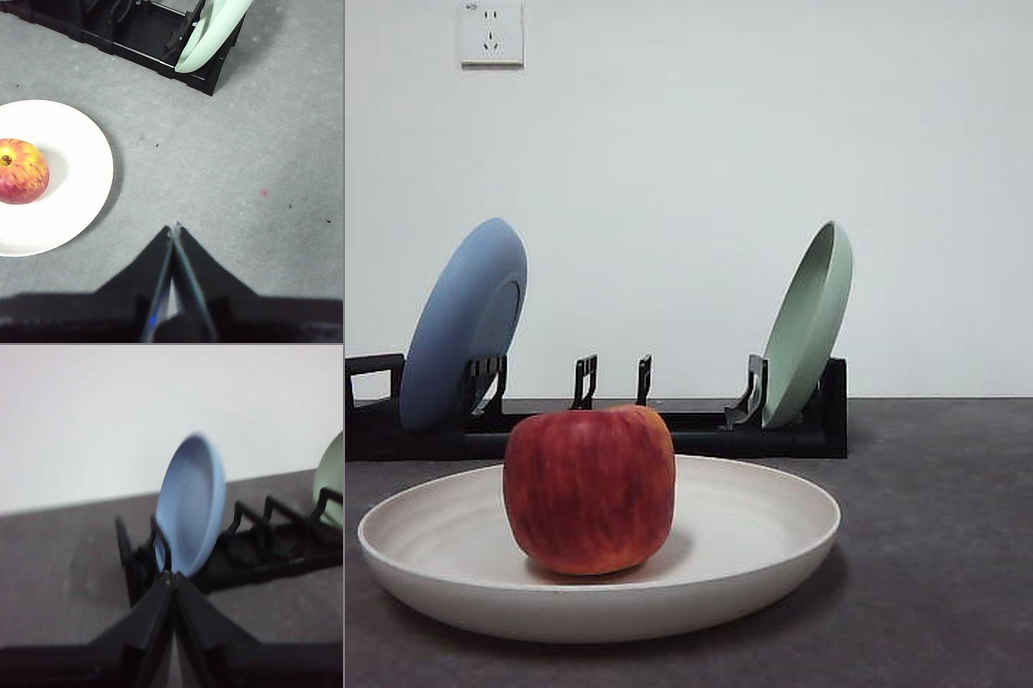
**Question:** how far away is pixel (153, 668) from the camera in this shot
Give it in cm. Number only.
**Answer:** 8.4

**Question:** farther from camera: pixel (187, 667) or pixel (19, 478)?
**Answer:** pixel (19, 478)

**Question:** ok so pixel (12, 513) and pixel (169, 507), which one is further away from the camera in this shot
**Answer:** pixel (12, 513)

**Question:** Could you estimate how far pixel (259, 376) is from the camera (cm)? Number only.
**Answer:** 72.5

